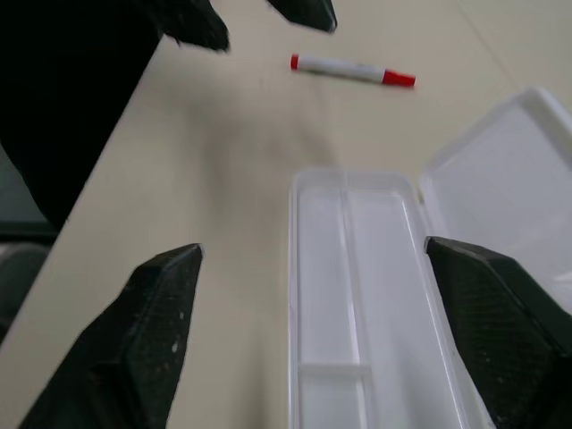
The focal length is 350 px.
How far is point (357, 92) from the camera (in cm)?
34.2
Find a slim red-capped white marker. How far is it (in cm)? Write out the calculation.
Position in the image: (336, 67)
Edge pixels: (290, 61), (415, 80)
Apparent span = √((415 − 290)² + (80 − 61)²) = 126 px
Physical span ≈ 12.7 cm
Depth = focal length × physical span / apparent span = 350 × 12.7 / 126 = 35.3 cm
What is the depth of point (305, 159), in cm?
28.3
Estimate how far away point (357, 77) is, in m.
0.35
